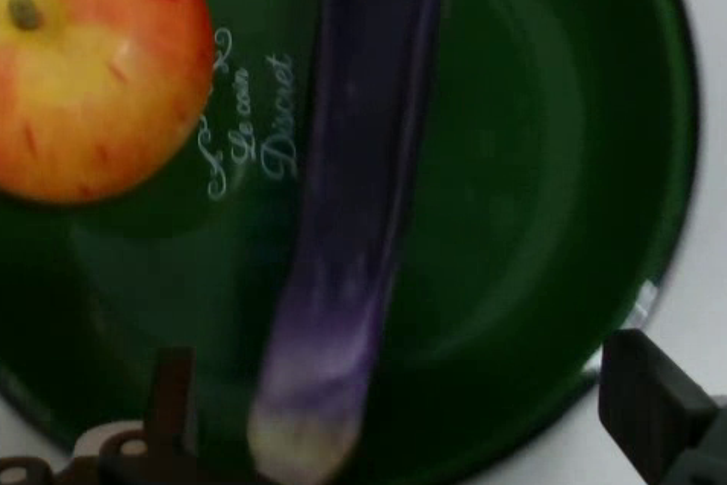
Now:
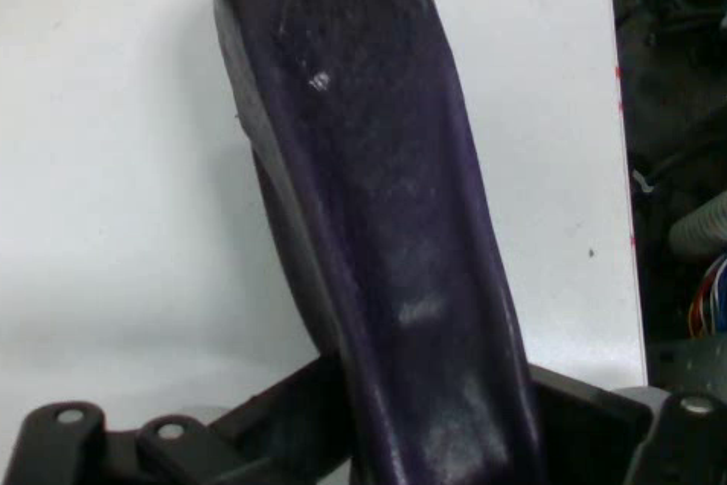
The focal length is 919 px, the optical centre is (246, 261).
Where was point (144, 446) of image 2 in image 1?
on the gripper
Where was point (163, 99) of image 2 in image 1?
out of view
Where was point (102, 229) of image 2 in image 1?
out of view
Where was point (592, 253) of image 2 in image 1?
out of view
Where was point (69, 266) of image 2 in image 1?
out of view
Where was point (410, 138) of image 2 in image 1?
out of view
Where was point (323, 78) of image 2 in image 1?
out of view
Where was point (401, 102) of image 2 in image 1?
out of view
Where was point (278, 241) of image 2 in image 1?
out of view
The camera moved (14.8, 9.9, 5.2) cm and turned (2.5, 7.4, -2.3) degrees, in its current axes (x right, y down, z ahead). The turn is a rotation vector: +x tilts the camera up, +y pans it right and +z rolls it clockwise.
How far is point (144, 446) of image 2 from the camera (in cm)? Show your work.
Match in image 1: it moves with the camera, so can't triangulate
Depth ≈ 13.7 cm
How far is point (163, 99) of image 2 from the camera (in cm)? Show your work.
Match in image 1: out of view, so can't triangulate
Depth ≈ 20.4 cm
